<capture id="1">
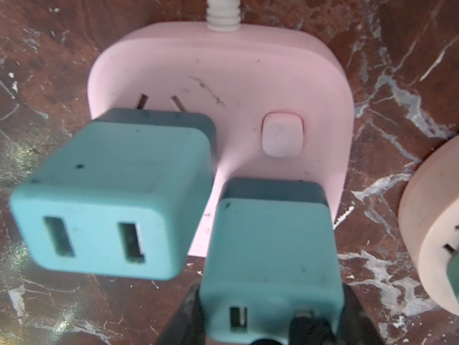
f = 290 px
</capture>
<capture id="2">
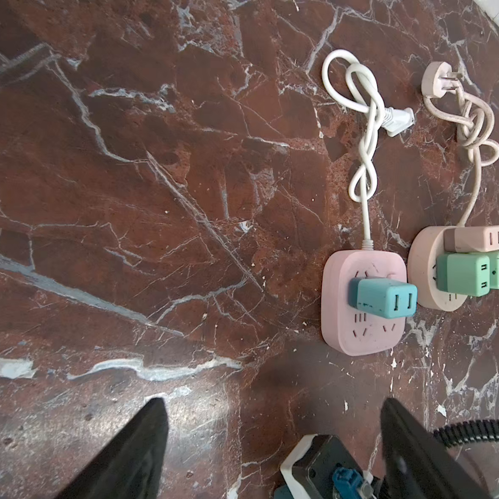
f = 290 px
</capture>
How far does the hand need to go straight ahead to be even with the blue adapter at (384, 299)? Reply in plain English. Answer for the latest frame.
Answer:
Looks like 13 centimetres.
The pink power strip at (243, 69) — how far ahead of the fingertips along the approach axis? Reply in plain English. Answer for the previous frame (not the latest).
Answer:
Close to 3 centimetres.
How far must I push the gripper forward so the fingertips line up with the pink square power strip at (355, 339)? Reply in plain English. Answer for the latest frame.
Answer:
Close to 15 centimetres.
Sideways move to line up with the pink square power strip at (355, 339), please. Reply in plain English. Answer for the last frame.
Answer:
For the pink square power strip at (355, 339): 8 centimetres right.
